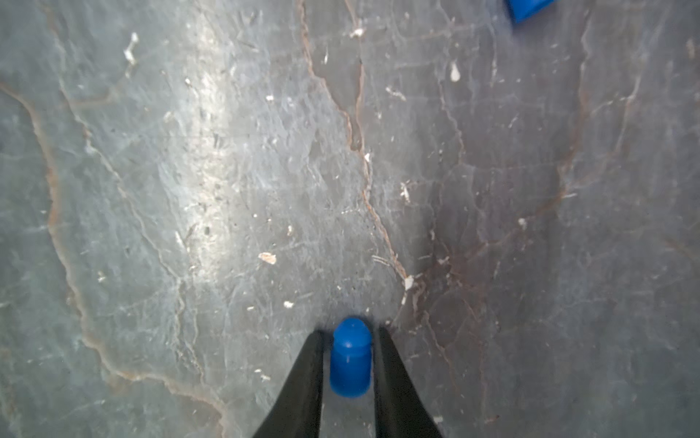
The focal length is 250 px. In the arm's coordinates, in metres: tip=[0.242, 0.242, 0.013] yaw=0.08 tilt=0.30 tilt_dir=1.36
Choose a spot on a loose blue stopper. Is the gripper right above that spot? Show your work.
Loose blue stopper: pixel (350, 360)
Spot straight below the gripper: (346, 352)
Offset right in the image ≈ 0.001 m
Offset up in the image ≈ 0.002 m
Image right, in the arm's axes = (cos(yaw), sin(yaw)) = (cos(0.08), sin(0.08)) = (0.997, 0.080)
Image up, in the arm's axes = (-sin(yaw), cos(yaw)) = (-0.080, 0.997)
Move = offset right × image right + offset up × image up = 0.001 × (0.997, 0.080) + 0.002 × (-0.080, 0.997) = (0.001, 0.002) m
Target = tip + move = (0.242, 0.242) + (0.001, 0.002) = (0.243, 0.244) m
Distance to move = √(0.001² + 0.002²) = 0.002 m
Lined up (within 0.02 m)? 0.002 < 0.02, so yes
